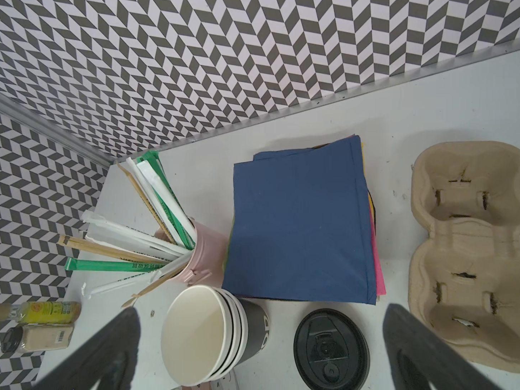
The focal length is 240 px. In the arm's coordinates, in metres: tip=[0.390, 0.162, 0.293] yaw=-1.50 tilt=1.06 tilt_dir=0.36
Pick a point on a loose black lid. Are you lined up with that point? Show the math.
Loose black lid: pixel (331, 347)
Where the gripper would land, going straight down: (335, 328)
Offset right in the image ~ -0.007 m
Offset up in the image ~ -0.019 m
Image right, in the arm's axes = (cos(yaw), sin(yaw)) = (cos(-1.50), sin(-1.50)) = (0.071, -0.997)
Image up, in the arm's axes = (-sin(yaw), cos(yaw)) = (0.997, 0.071)
Move = offset right * image right + offset up * image up = -0.007 * (0.071, -0.997) + (-0.019) * (0.997, 0.071) = (-0.019, 0.006) m
New position = tip + move = (0.390, 0.162) + (-0.019, 0.006) = (0.371, 0.168) m
Distance to move = sqrt((-0.019)**2 + 0.006**2) = 0.01992 m
Lined up (within 0.02 m)? 0.01992 < 0.02, so yes
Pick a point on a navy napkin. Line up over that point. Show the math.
Navy napkin: pixel (299, 228)
Where the gripper would land, going straight down: (335, 328)
Offset right in the image ~ -0.023 m
Offset up in the image ~ 0.111 m
Image right, in the arm's axes = (cos(yaw), sin(yaw)) = (cos(-1.50), sin(-1.50)) = (0.071, -0.997)
Image up, in the arm's axes = (-sin(yaw), cos(yaw)) = (0.997, 0.071)
Move = offset right * image right + offset up * image up = -0.023 * (0.071, -0.997) + 0.111 * (0.997, 0.071) = (0.109, 0.031) m
New position = tip + move = (0.390, 0.162) + (0.109, 0.031) = (0.499, 0.193) m
Distance to move = sqrt(0.109**2 + 0.031**2) = 0.113 m
Lined up before the move (within 0.02 m)? 0.113 >= 0.02, so no
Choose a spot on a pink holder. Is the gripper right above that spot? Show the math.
Pink holder: pixel (208, 255)
Where the gripper would land, going straight down: (335, 328)
Offset right in the image ~ -0.160 m
Offset up in the image ~ 0.087 m
Image right, in the arm's axes = (cos(yaw), sin(yaw)) = (cos(-1.50), sin(-1.50)) = (0.071, -0.997)
Image up, in the arm's axes = (-sin(yaw), cos(yaw)) = (0.997, 0.071)
Move = offset right * image right + offset up * image up = -0.160 * (0.071, -0.997) + 0.087 * (0.997, 0.071) = (0.075, 0.166) m
New position = tip + move = (0.390, 0.162) + (0.075, 0.166) = (0.465, 0.328) m
Distance to move = sqrt(0.075**2 + 0.166**2) = 0.182 m
Lined up (within 0.02 m)? 0.182 >= 0.02, so no
